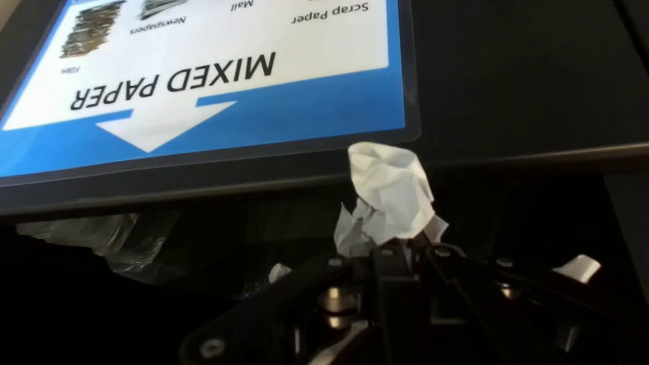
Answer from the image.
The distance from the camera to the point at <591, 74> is 16 cm.
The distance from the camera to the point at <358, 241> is 16 cm.
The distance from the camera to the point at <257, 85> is 21 cm.
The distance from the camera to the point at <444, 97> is 17 cm.
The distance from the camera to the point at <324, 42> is 21 cm.
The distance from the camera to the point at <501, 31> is 18 cm.
